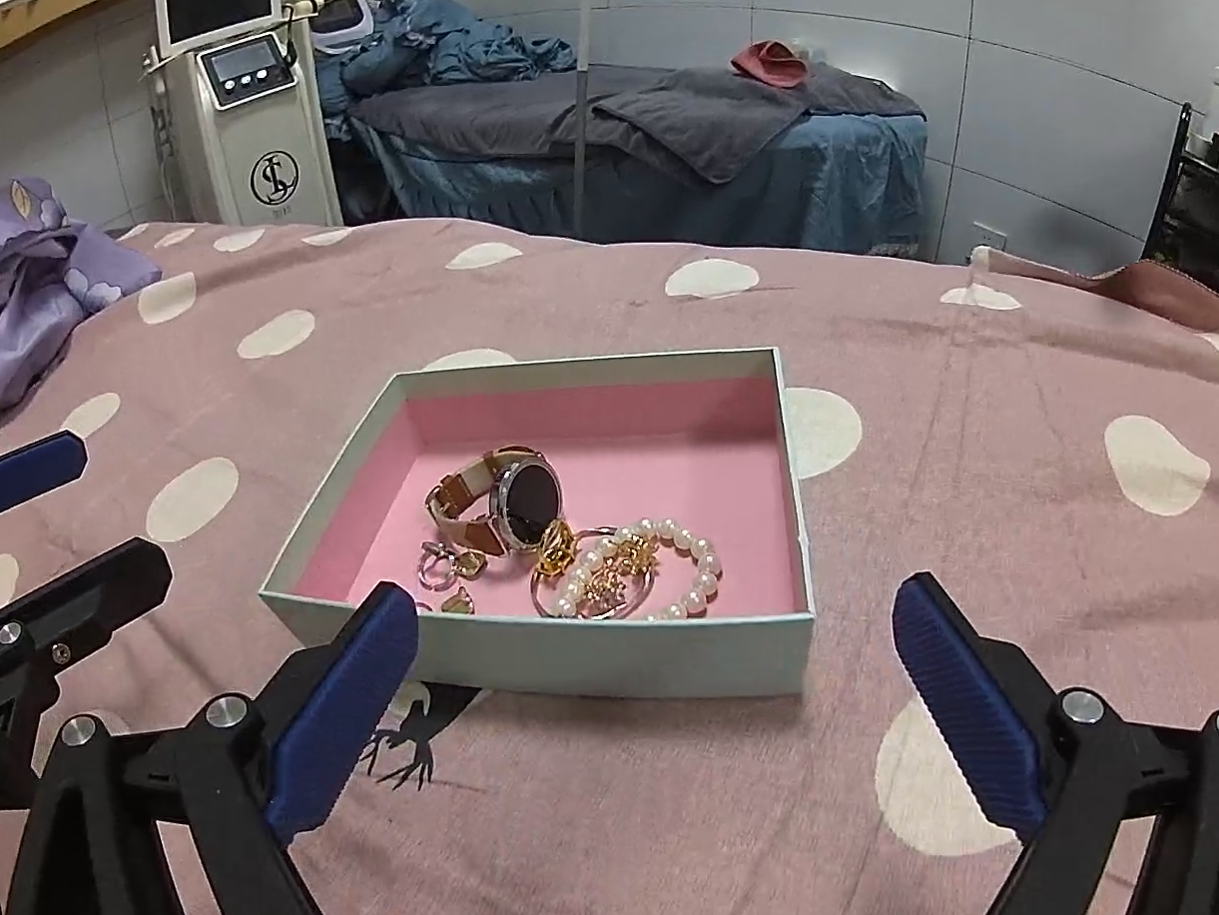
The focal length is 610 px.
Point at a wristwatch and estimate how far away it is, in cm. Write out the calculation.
Position in the image: (521, 482)
Edges: (446, 540), (556, 475)
Apparent span = sqrt((556 - 446)^2 + (540 - 475)^2) = 128 px
Actual span: about 5.7 cm
Depth = focal length * actual span / apparent span = 610 * 5.7 / 128 = 27.2 cm
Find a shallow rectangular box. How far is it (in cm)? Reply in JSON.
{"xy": [683, 437], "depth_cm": 31.0}
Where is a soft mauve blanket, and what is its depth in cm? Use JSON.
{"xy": [1093, 468], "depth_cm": 24.2}
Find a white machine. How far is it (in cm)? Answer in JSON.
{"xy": [234, 58], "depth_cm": 102.9}
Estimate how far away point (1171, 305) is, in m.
0.35
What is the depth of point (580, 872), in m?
0.15
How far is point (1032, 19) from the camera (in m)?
0.86
